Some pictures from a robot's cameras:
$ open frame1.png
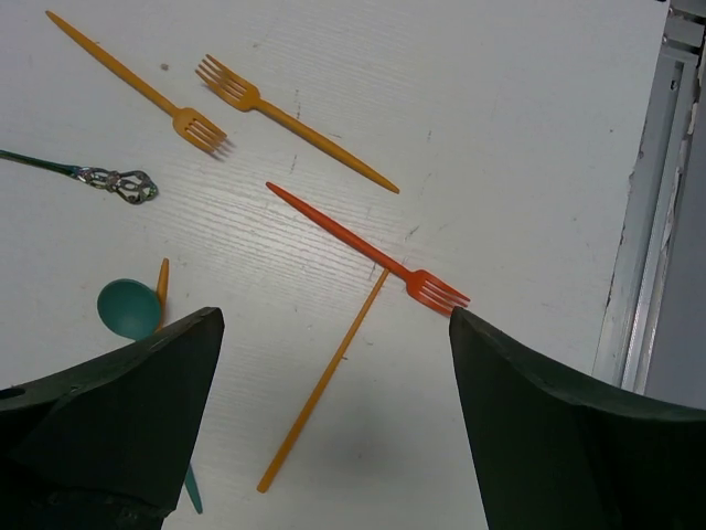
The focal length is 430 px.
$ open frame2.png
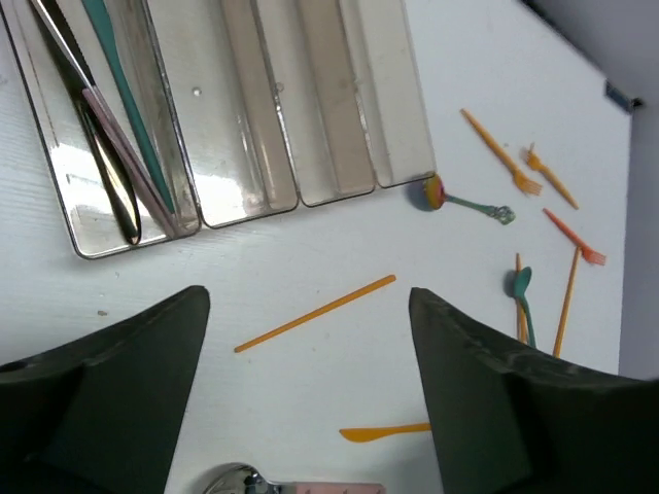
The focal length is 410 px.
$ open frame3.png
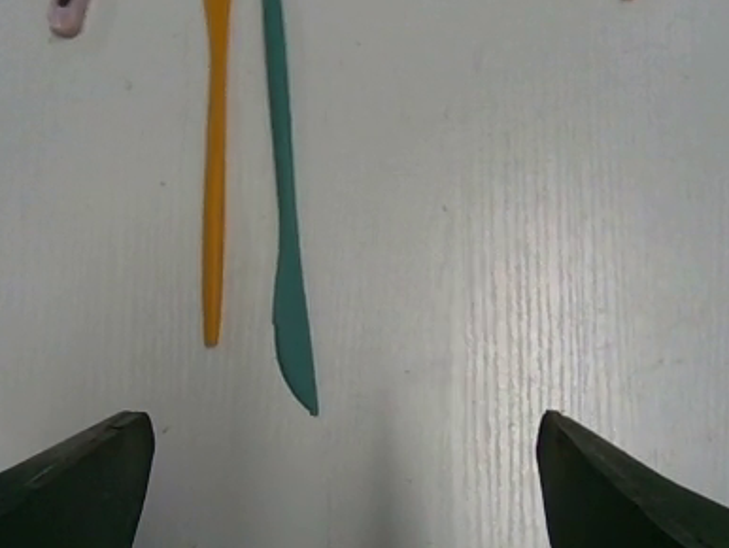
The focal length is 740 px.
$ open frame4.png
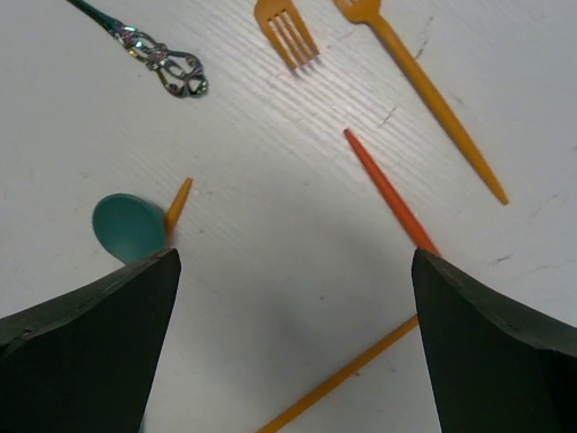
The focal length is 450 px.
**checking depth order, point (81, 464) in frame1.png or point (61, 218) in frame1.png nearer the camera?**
Point (81, 464) in frame1.png.

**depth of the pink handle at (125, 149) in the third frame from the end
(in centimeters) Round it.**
Approx. 29 cm.

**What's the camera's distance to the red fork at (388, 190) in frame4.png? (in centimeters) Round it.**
Approx. 25 cm.

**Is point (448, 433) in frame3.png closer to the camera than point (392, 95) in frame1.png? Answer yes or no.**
Yes.

